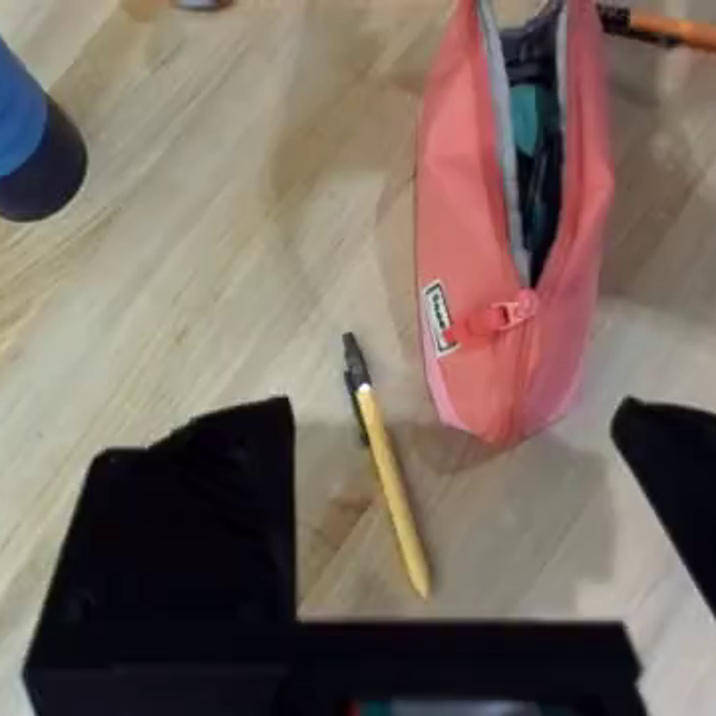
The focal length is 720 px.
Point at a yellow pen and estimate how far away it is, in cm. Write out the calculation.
Location: (392, 494)
Endpoints: (342, 334), (426, 598)
Apparent span = √((426 − 342)² + (598 − 334)²) = 277 px
Physical span ≈ 14.8 cm
Distance = focal length × physical span ÷ apparent span = 720 × 14.8 ÷ 277 = 38.5 cm
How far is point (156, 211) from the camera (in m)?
0.443
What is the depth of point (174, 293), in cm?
43.2
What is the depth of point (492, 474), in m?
0.392
